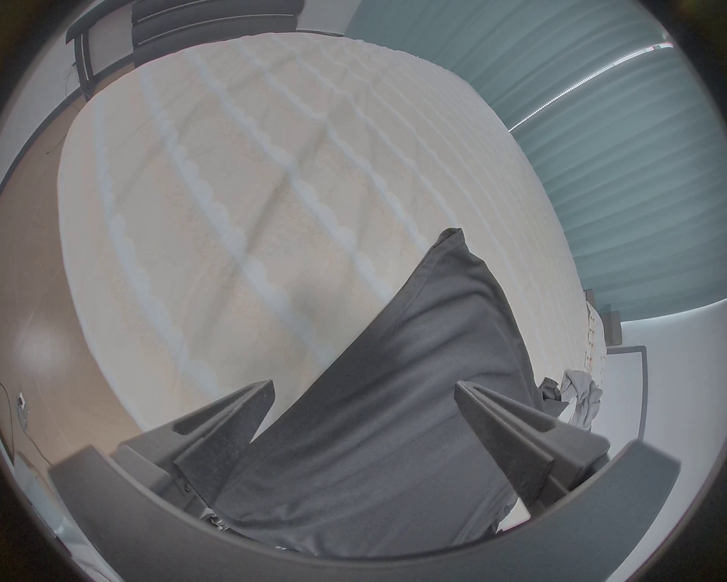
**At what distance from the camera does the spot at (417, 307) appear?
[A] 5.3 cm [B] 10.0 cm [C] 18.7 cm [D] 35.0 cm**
[C] 18.7 cm

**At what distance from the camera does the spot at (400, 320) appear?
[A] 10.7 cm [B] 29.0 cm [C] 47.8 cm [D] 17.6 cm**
[D] 17.6 cm

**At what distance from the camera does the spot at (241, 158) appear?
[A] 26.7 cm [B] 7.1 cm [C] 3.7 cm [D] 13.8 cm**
[D] 13.8 cm

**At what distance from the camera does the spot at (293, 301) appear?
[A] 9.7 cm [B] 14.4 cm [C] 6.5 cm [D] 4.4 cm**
[B] 14.4 cm

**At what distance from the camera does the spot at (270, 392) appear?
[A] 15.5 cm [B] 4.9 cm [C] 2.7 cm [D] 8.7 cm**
[D] 8.7 cm

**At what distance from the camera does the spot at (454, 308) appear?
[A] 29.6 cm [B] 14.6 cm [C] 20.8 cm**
[C] 20.8 cm

